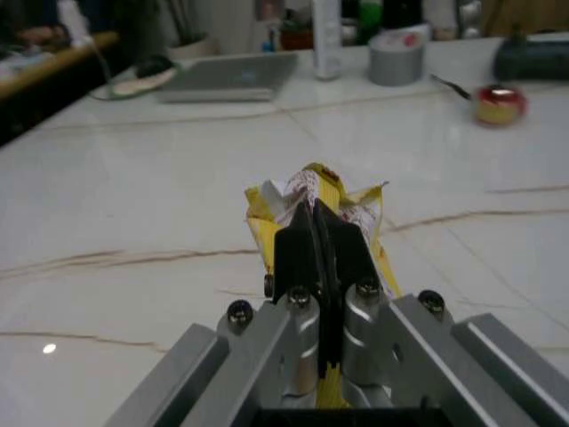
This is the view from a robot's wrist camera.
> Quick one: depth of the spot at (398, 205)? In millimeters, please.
336mm.
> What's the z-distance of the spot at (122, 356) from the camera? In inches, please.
10.6in.
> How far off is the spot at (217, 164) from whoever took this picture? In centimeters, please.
46.3cm.
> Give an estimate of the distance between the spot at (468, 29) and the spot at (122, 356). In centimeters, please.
91.4cm.
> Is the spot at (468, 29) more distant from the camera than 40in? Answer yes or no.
No.
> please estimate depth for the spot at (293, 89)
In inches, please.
23.8in.
